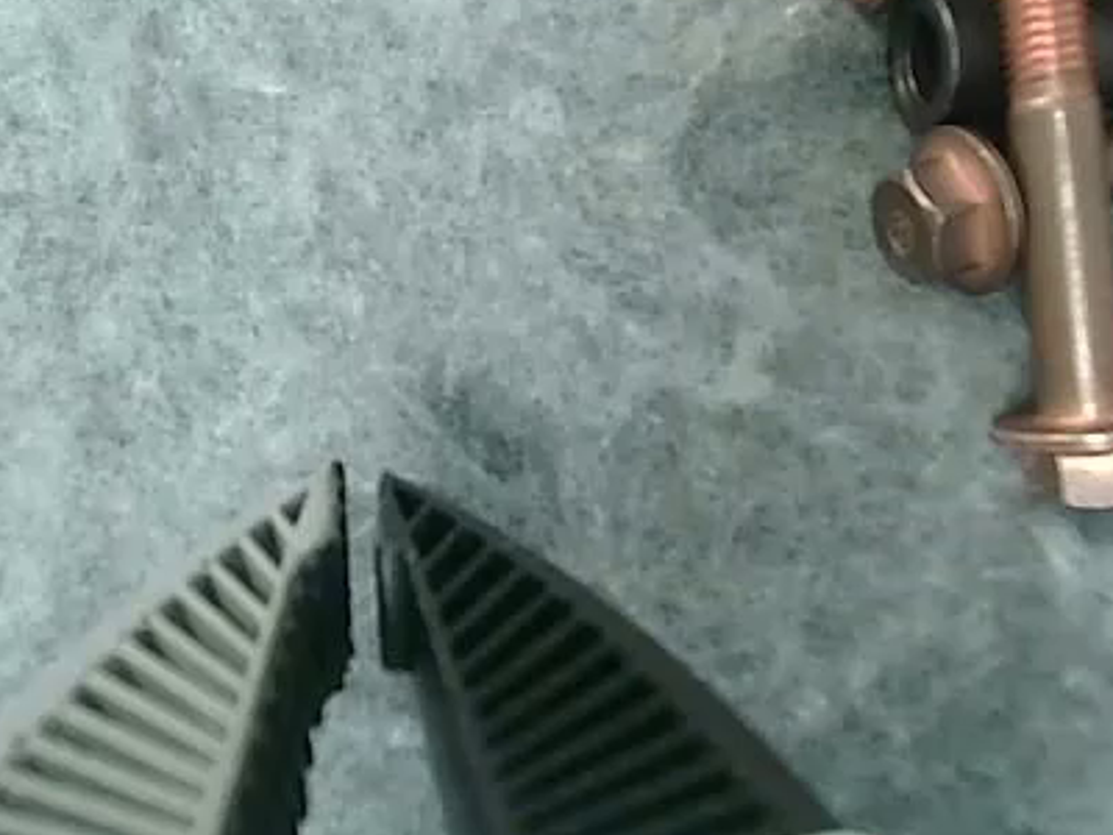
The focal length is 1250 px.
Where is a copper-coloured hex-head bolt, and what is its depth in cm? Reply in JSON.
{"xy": [947, 218], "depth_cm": 13.0}
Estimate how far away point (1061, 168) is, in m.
0.127
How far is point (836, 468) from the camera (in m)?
0.138
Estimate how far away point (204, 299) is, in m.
0.143
